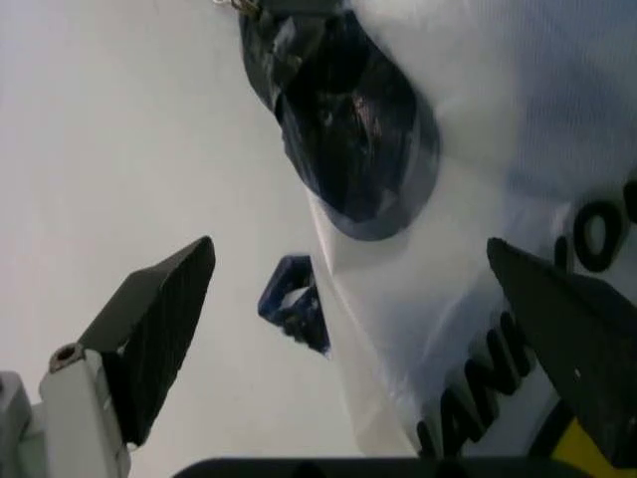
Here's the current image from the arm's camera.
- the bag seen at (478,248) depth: 12.8 cm
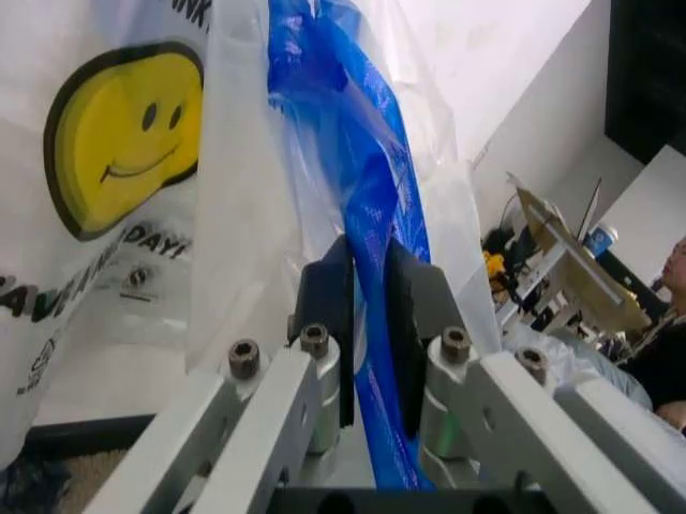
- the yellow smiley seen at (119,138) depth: 20.3 cm
